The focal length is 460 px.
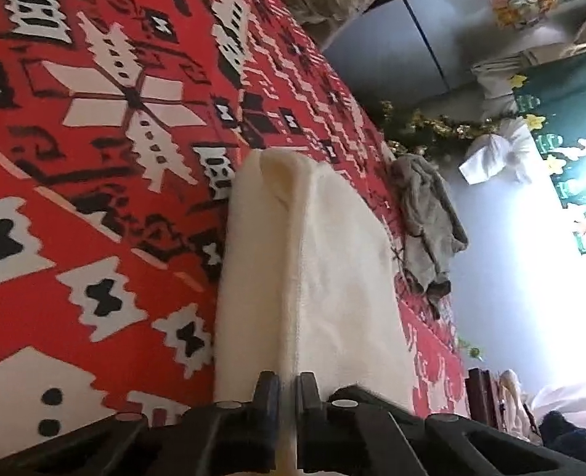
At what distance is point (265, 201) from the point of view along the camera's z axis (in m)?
0.221

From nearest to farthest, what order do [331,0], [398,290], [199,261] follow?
[199,261] < [398,290] < [331,0]

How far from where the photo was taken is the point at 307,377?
13.6 cm

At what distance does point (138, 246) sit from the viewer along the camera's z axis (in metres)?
0.177

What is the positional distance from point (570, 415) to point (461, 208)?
2.727 feet

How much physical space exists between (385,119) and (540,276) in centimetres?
80.8

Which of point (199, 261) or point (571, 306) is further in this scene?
point (571, 306)

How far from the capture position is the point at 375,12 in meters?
1.511

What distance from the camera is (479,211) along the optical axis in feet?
4.949

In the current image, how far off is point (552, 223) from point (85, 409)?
143.4 centimetres

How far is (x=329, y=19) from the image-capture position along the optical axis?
1108 millimetres

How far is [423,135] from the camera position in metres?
1.643

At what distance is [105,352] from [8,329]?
0.124ft

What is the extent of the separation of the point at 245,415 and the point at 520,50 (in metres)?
1.837

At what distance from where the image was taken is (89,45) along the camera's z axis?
0.606ft

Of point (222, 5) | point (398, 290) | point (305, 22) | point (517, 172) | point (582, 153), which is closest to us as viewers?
point (222, 5)

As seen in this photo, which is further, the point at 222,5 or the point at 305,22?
the point at 305,22

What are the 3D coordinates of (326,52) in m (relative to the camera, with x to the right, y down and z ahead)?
(0.126, -0.708, 1.639)

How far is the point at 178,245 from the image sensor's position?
197 mm

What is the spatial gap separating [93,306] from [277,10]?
1.457 feet

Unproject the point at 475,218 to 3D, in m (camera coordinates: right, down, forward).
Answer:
(0.632, -0.076, 1.507)

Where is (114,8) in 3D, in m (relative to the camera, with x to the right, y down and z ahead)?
(-0.094, -0.124, 0.210)

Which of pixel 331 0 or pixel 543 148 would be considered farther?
pixel 543 148
